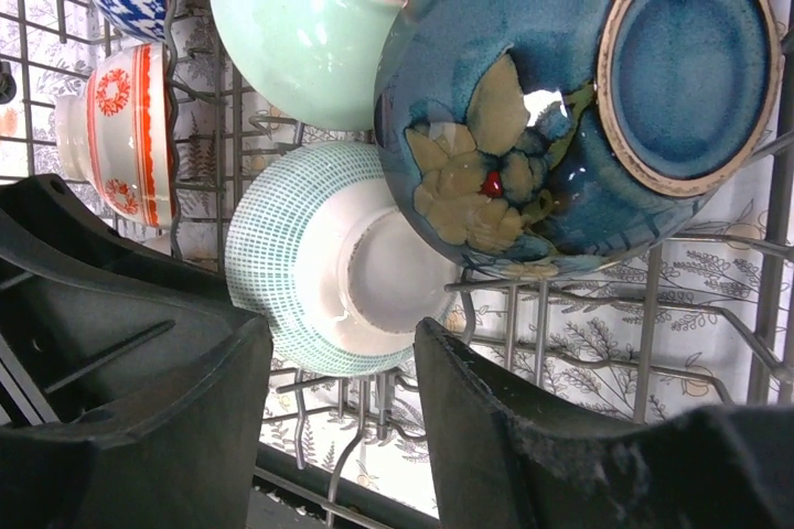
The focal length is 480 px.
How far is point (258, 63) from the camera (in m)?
0.20
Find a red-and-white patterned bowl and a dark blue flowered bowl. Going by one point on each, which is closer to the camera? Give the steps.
Red-and-white patterned bowl: at (110, 121), depth ≈ 24.7 cm
Dark blue flowered bowl: at (575, 110), depth ≈ 11.4 cm
Comparison: 11.4 < 24.7
Closer: dark blue flowered bowl
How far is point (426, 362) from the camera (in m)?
0.13
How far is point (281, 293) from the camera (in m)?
0.18
